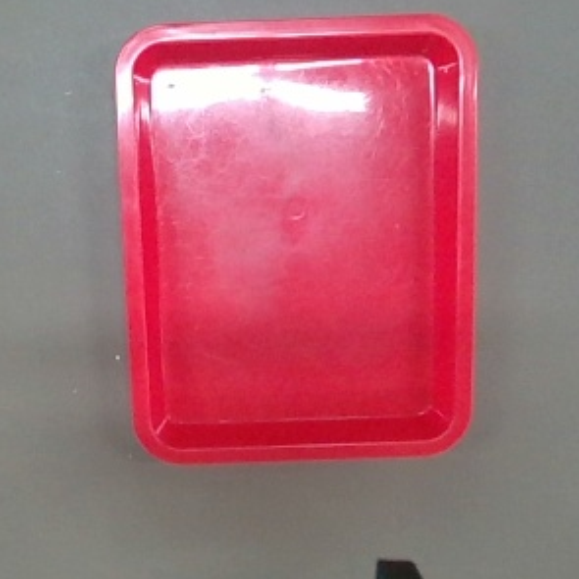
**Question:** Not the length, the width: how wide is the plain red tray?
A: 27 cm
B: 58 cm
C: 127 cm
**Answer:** A

